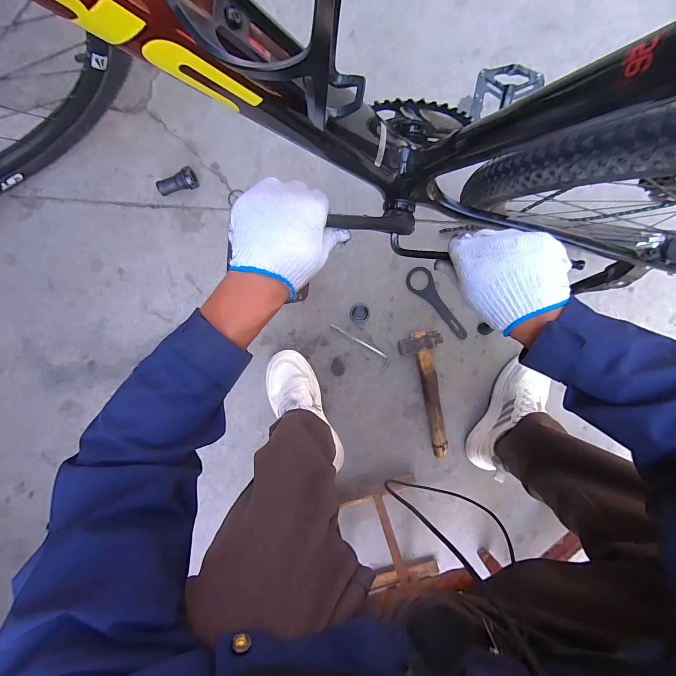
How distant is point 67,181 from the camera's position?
642mm

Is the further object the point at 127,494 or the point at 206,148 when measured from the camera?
the point at 206,148

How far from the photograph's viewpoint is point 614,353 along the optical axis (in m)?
0.274

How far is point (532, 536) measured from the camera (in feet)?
2.559

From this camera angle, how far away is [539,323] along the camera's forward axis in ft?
0.998

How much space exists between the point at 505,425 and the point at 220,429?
1.929ft

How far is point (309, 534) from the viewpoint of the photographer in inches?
11.05

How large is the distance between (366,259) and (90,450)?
1.903ft

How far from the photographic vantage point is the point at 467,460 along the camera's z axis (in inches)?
29.37

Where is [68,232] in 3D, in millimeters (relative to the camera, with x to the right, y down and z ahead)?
(-558, -219, 656)

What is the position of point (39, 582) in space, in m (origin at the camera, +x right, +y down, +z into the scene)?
(-0.183, 0.150, 0.195)

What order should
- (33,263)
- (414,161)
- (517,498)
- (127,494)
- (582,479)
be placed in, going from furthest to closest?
1. (517,498)
2. (33,263)
3. (582,479)
4. (414,161)
5. (127,494)

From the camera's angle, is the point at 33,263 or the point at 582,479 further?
the point at 33,263

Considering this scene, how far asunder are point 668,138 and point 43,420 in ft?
3.568

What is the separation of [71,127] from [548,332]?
2.762 ft

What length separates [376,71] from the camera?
671 mm

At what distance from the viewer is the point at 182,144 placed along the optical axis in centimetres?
65.8

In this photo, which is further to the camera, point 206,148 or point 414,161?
point 206,148

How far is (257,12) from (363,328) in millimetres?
572

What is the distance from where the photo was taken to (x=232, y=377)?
0.314 m

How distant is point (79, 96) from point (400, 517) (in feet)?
3.511

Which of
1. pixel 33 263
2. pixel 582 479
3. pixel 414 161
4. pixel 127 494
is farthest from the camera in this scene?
pixel 33 263

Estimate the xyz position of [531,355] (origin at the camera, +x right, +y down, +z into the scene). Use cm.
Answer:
(19.4, 1.7, 31.8)
